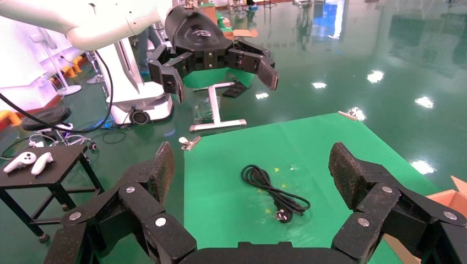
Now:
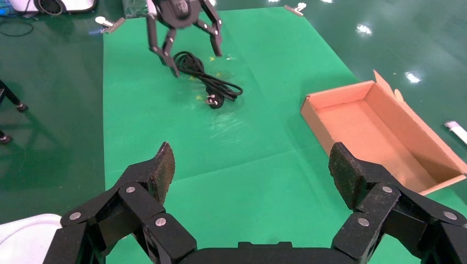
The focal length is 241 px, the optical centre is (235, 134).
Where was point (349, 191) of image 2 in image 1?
on the gripper
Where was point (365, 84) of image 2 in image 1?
[446, 194]
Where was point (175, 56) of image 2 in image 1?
[244, 170]
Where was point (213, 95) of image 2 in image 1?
[282, 210]
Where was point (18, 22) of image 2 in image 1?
[116, 132]
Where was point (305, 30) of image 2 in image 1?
[364, 134]
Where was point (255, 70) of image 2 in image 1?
[319, 179]
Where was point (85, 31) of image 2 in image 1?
[161, 133]
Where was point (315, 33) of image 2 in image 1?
[374, 136]
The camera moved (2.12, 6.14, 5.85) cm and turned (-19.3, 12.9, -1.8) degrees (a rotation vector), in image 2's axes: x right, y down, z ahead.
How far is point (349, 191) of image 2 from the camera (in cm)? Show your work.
In image 1: it moves with the camera, so can't triangulate
Depth by eye ≈ 12.0 cm
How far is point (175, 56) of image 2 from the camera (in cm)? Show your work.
In image 1: (244, 170)
Lens distortion: small
Without the rotation = (244, 170) rotated by (19.3, -12.9, 1.8) degrees = (189, 87)
Disparity in y = 87 − 56 = 31 px
Pixels from centre = 87 − 134 = -47 px
Depth = (focal length × move down − pixels from centre × move ahead) / disparity = (241 × 6.14 − (-47) × 5.85) / 31 = (1479.74 − (-274.95)) / 31 = 1754.69 / 31 = 56.6 cm
